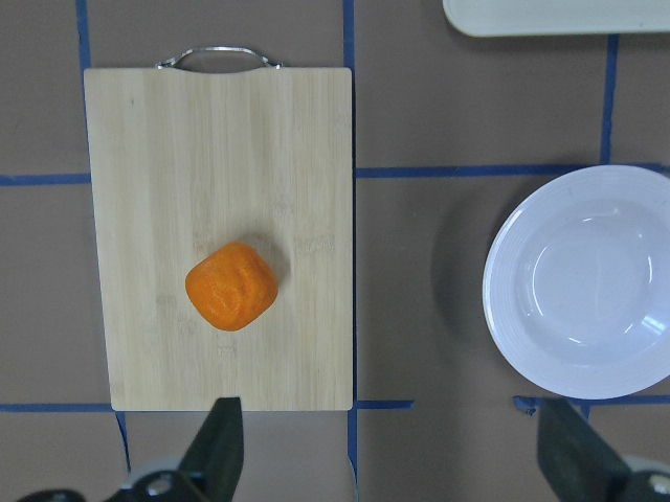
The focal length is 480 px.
Where should a robot be, right or left of the orange seen at (x=231, y=287), to push it away from the side edge of the picture it's nearest?
[A] right
[B] left
=> B
Dragging the orange seen at (x=231, y=287) to the left in the image: away from the centre or toward the centre?
[A] toward the centre
[B] away from the centre
=> B
